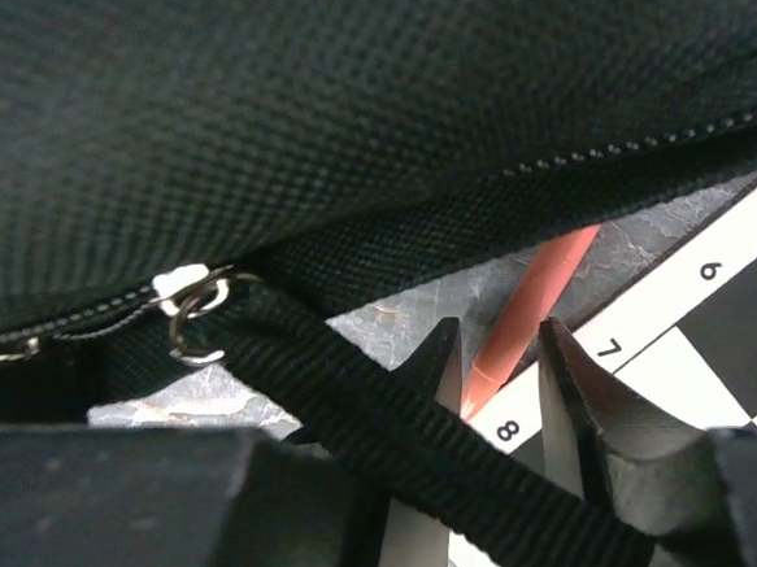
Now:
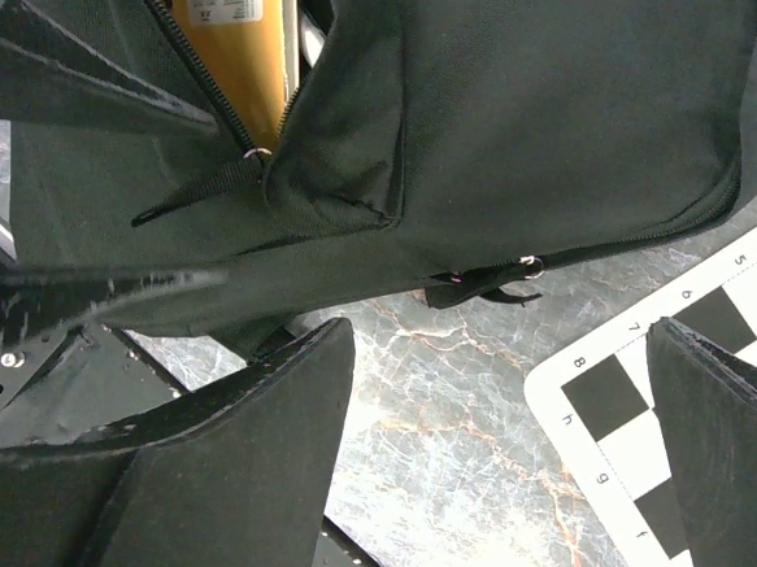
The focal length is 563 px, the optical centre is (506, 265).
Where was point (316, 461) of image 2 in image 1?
on the gripper
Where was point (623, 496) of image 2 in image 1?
out of view
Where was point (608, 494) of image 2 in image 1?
out of view
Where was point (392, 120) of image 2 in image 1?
out of view
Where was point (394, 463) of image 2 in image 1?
out of view
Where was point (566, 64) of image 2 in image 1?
out of view
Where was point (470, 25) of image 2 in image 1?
out of view
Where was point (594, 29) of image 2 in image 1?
out of view
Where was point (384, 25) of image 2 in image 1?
out of view
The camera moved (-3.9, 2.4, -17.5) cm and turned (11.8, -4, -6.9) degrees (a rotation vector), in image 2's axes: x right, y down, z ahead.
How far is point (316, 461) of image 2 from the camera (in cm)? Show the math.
Match in image 1: it moves with the camera, so can't triangulate
Estimated depth ≈ 11.7 cm
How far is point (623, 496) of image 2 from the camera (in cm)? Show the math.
Match in image 1: out of view, so can't triangulate
Estimated depth ≈ 31.2 cm
